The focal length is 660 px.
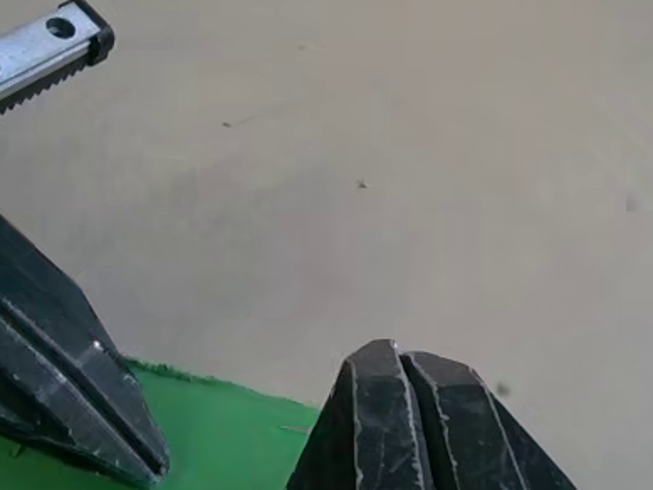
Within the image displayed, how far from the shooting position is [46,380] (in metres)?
0.127

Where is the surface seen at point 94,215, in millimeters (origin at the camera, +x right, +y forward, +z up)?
(-64, 186, 8)

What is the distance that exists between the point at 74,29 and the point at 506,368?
0.392 ft

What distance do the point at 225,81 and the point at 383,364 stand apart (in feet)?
0.550

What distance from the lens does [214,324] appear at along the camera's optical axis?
16.0cm

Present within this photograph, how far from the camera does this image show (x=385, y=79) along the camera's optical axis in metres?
0.227

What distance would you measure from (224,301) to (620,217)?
0.364ft

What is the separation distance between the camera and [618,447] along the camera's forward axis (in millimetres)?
135

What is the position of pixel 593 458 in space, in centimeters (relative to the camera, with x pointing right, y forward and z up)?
(5.7, 13.3, -4.5)

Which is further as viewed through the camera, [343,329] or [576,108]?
[576,108]

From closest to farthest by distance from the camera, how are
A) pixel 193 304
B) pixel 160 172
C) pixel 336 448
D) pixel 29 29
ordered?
pixel 336 448 → pixel 29 29 → pixel 193 304 → pixel 160 172

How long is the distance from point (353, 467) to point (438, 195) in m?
0.132

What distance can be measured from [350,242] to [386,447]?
0.365ft

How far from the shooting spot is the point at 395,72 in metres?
0.230

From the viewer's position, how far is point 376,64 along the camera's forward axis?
23.3 cm

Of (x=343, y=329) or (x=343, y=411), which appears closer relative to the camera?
(x=343, y=411)

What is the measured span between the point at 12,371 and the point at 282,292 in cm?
6.5

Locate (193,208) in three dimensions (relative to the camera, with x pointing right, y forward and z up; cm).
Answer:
(-3.7, 18.7, 1.0)

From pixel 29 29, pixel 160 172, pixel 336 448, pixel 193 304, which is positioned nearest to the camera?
pixel 336 448

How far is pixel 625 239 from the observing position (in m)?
0.174

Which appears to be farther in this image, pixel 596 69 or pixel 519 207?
pixel 596 69

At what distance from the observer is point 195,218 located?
185 millimetres

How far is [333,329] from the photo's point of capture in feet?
0.518
